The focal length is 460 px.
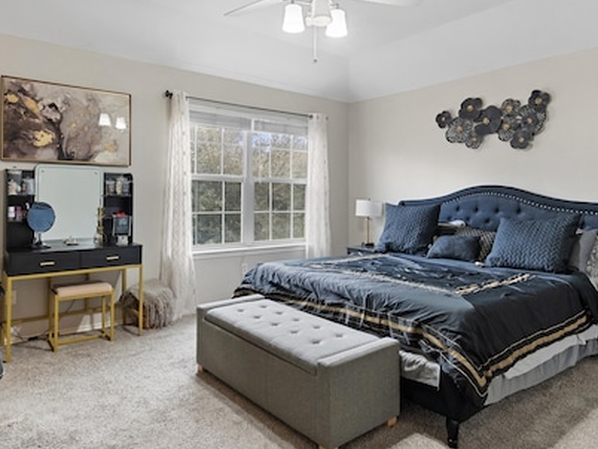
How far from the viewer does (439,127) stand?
497 centimetres

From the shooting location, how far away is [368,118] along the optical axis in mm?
5836

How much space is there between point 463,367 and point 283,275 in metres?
1.55

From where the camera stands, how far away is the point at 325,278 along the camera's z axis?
10.5 feet

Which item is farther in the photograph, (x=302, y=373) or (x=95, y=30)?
(x=95, y=30)

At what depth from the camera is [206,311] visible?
10.2 feet

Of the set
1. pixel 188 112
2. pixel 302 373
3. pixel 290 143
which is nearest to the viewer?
pixel 302 373

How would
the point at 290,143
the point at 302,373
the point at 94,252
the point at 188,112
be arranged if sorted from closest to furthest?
the point at 302,373, the point at 94,252, the point at 188,112, the point at 290,143

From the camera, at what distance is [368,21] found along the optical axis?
4.24 m

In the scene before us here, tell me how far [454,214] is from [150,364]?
3191 millimetres

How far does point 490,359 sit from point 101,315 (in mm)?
3237

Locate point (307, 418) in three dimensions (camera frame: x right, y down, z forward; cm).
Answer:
(4, 94, 229)

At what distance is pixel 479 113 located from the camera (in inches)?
180

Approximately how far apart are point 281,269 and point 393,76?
2966 mm

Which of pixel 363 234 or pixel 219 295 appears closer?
pixel 219 295

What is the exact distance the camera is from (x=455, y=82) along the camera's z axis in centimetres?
480

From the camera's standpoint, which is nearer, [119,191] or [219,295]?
[119,191]

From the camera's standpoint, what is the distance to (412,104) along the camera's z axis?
5.27m

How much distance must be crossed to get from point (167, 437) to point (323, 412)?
0.85 metres

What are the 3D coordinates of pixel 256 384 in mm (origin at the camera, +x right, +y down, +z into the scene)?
(-234, 889, 2637)

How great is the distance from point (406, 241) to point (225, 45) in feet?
8.90

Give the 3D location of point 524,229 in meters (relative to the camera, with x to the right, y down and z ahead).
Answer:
(1.87, 0.04, 3.77)

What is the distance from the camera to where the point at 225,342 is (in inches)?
114
